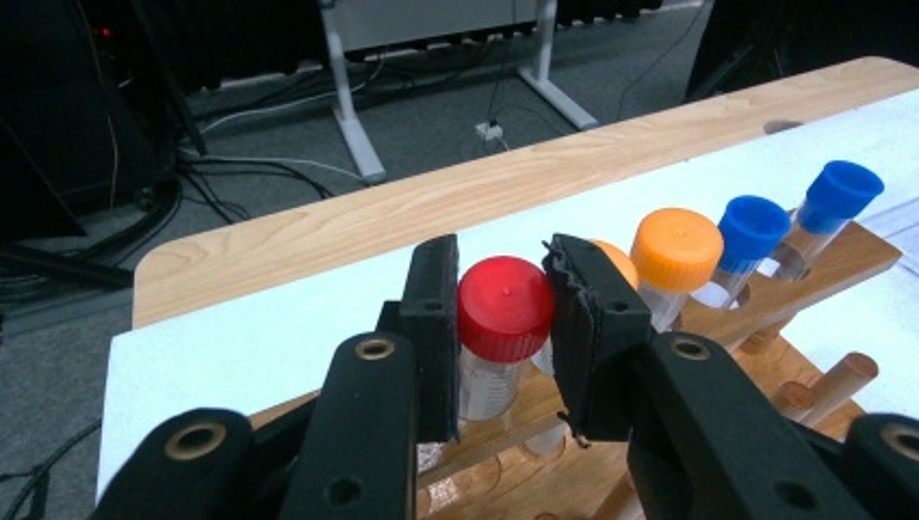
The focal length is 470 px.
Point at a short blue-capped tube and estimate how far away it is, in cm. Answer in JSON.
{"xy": [755, 224], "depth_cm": 13.2}
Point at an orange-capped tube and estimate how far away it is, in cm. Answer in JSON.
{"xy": [677, 245], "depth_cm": 11.7}
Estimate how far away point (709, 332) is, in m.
0.147
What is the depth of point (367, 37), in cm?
151.5
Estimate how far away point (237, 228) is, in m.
0.345
